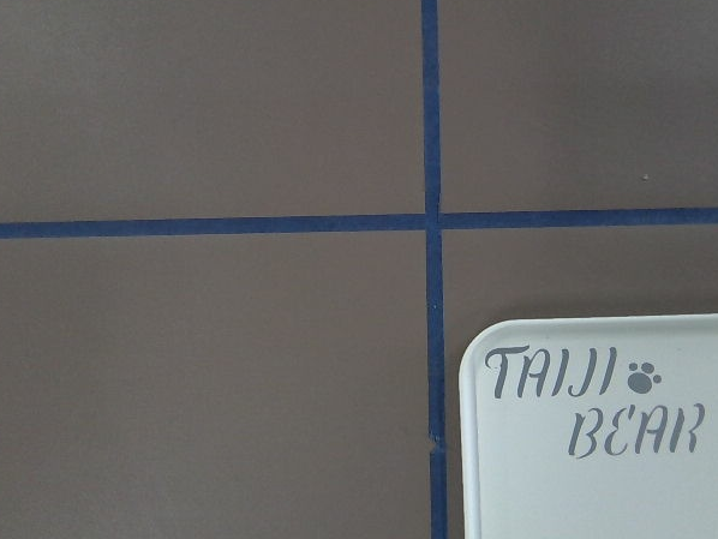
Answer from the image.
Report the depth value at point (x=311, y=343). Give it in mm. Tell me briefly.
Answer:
It's 345 mm away.
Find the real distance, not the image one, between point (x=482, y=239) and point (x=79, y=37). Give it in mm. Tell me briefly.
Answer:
roughly 281 mm
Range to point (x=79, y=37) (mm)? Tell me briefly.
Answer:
I'd estimate 354 mm.
